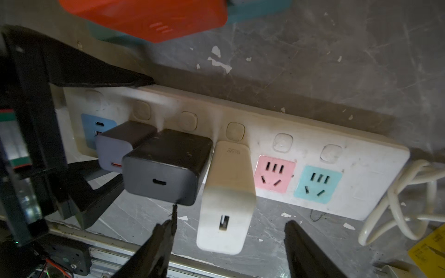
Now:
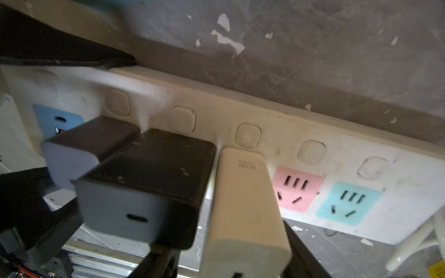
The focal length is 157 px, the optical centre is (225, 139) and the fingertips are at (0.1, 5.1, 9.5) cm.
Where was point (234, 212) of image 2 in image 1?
[221, 176]
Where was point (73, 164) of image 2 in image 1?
[116, 150]
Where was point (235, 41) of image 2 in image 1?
[225, 64]
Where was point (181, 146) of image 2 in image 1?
[186, 139]
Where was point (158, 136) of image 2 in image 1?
[170, 133]
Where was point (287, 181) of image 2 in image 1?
[268, 166]
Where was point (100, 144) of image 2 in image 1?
[131, 138]
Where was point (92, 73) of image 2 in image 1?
[125, 91]
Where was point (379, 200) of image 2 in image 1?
[341, 180]
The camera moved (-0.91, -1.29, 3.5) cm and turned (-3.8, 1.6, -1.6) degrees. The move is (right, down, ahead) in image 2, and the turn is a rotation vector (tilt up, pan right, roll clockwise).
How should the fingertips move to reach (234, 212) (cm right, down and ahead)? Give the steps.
In image 1: (221, 176)
Lens distortion: small
Without the rotation = (221, 176) rotated by (3.8, -1.6, 1.6) degrees = (216, 165)
Disparity in y = 165 - 212 = -47 px
Pixels from centre = 165 - 139 = 26 px
Depth = (focal length × move down - pixels from centre × move ahead) / disparity = (157 × (-1.29) - 26 × 3.5) / (-47) = (-202.53 - 91) / (-47) = -293.53 / (-47) = 6.2 cm
Right of the camera ≈ 0.3 cm
Down from the camera ≈ 2.7 cm
Offset = (right, down, depth) - fingertips = (0.3, 2.7, 6.2) - (0.1, 5.1, 9.5) = (0.2, -2.4, -3.3) cm
If I closed now, would that point be between the fingertips? no
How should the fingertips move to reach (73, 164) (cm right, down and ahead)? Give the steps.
In image 1: (116, 150)
Lens distortion: small
Without the rotation = (116, 150) rotated by (3.8, -1.6, 1.6) degrees = (109, 137)
Disparity in x = 109 - 73 = 36 px
Pixels from centre = 109 - 225 = -116 px
Depth = (focal length × move right - pixels from centre × move ahead) / disparity = (157 × (-0.91) - (-116) × 3.5) / 36 = (-142.87 - (-406)) / 36 = 263.13 / 36 = 7.3 cm
Right of the camera = (x - centre x) × depth / focal length = (73 - 225) × 7.3 / 157 = -7.1 cm
Down from the camera = (y - centre y) × depth / focal length = (164 - 139) × 7.3 / 157 = 1.2 cm
Offset = (right, down, depth) - fingertips = (-7.1, 1.2, 7.3) - (0.1, 5.1, 9.5) = (-7.2, -3.9, -2.2) cm
If I closed now, would that point be between the fingertips? no
